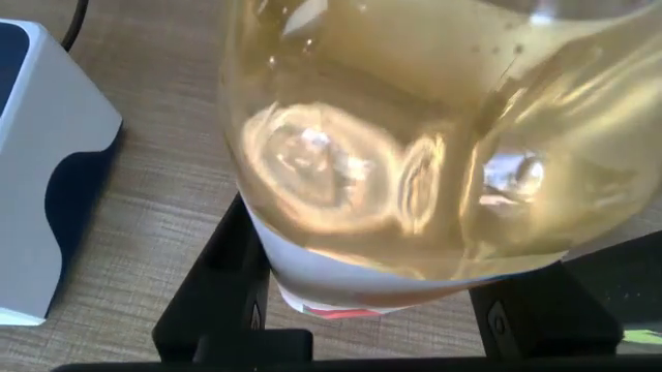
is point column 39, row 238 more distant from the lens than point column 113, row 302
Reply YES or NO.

NO

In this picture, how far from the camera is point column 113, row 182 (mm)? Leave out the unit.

182

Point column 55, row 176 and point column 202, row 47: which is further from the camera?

point column 202, row 47

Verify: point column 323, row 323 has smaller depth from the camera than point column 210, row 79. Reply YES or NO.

YES

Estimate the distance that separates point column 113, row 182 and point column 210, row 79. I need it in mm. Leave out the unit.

89

